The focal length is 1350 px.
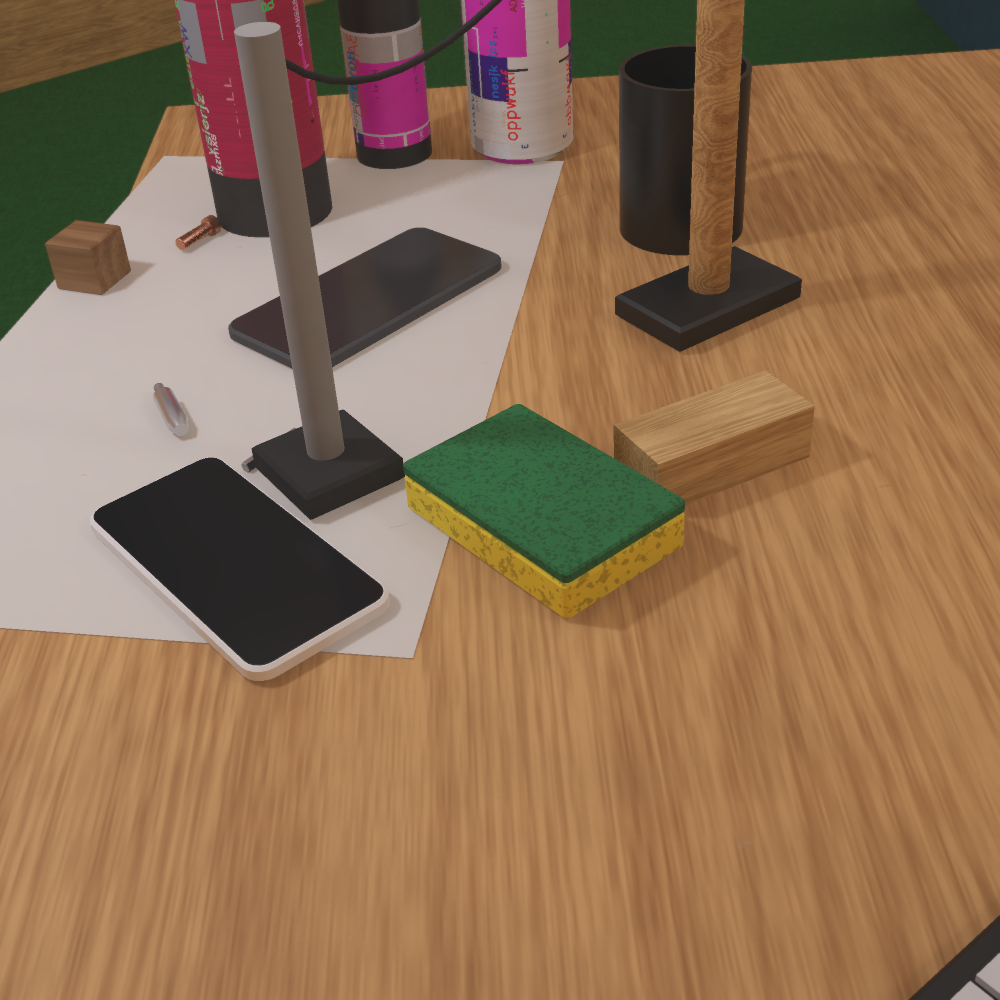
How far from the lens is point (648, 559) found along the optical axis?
0.58 metres

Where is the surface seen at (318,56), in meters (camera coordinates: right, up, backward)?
(-0.450, 1.100, -3.341)

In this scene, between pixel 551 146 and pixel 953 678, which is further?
pixel 551 146

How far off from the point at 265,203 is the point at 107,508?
166mm

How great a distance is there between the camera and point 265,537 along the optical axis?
0.60 meters

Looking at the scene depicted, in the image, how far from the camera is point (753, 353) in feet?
2.36

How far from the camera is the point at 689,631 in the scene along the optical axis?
1.803ft

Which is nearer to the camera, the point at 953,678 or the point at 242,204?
the point at 953,678

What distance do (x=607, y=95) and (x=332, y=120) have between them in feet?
0.69

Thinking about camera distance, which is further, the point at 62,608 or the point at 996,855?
the point at 62,608

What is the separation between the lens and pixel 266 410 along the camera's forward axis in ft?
2.29

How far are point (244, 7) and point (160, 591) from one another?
380 mm

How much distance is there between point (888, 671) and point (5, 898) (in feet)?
1.10

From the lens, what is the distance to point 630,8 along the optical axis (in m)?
3.50

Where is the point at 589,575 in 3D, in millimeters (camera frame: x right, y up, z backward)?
(37, -31, -552)

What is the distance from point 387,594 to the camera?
0.57 m

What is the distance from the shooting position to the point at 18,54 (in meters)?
3.25
